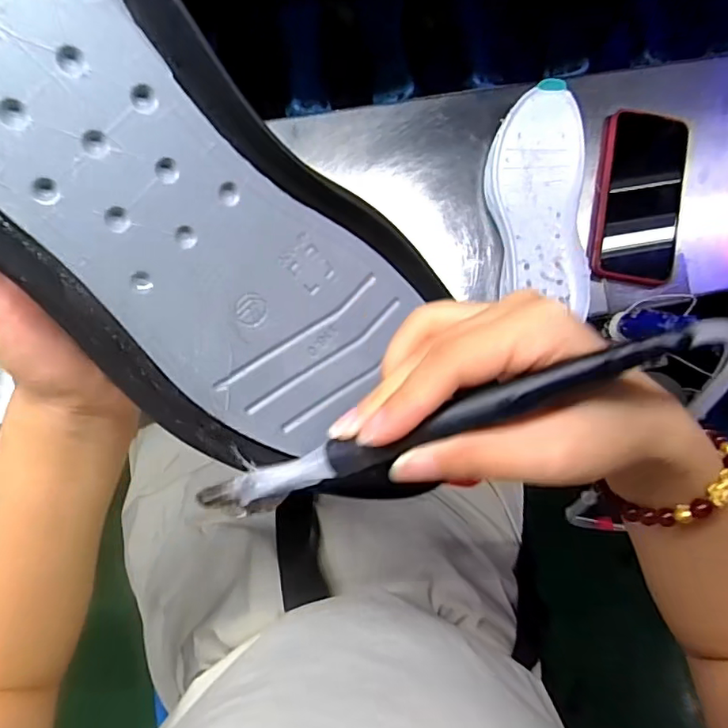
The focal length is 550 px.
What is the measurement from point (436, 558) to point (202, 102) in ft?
1.03

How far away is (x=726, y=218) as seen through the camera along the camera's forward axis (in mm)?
528

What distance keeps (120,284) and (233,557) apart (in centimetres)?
27.8

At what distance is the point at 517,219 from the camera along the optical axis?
50.7cm

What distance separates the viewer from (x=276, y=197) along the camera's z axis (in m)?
0.22

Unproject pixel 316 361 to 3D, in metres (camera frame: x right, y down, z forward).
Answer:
(-0.022, -0.001, 0.255)

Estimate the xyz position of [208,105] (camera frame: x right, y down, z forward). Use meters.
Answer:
(-0.055, -0.092, 0.196)

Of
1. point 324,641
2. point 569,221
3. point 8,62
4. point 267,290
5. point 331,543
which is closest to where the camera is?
point 8,62

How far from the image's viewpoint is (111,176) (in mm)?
191

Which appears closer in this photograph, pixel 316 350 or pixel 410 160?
pixel 316 350

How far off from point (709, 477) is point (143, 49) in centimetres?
26.8

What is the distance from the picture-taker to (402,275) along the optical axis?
0.853 feet

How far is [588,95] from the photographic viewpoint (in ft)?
1.78

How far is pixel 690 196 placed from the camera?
0.52 m

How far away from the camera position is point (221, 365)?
23.4cm

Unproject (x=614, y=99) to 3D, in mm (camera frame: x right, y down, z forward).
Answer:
(244, -257, 534)

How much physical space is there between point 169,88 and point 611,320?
46.2 centimetres

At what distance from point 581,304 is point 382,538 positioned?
27.6cm

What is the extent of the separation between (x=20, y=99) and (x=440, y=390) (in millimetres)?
163

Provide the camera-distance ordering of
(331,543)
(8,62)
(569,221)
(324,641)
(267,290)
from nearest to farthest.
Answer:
(8,62), (267,290), (324,641), (331,543), (569,221)

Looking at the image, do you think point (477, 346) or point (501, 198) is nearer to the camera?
point (477, 346)

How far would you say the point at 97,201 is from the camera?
191 mm

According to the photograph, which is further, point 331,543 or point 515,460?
point 331,543
